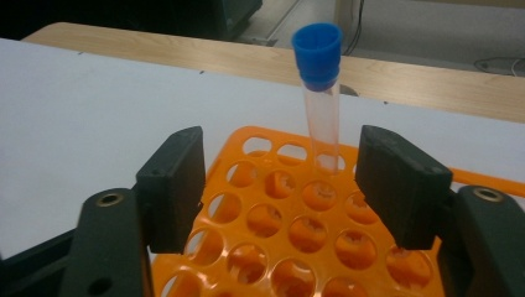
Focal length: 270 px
How wide is the blue cap from the gripper's point of view? Use millimeters. Just the number.
15

Report the depth value at the blue cap. Use millimeters. Just the number.
91

Need the blue cap's length. Use millimeters. Just the number.
23

